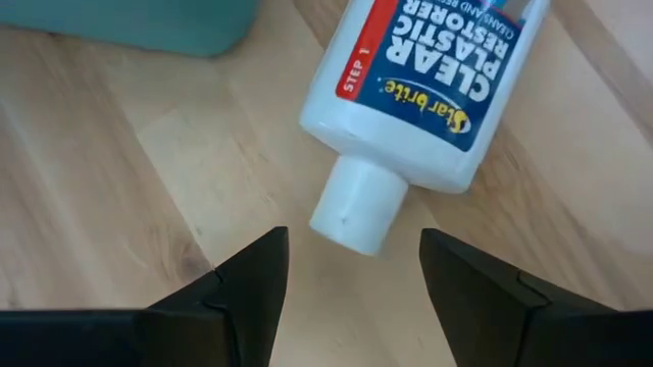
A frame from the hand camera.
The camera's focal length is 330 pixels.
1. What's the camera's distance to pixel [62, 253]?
about 13.7 centimeters
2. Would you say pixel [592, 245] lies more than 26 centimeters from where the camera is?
no
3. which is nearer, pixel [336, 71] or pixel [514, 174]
pixel [336, 71]
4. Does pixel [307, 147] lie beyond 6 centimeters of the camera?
yes
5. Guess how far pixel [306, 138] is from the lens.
about 13.8 centimeters
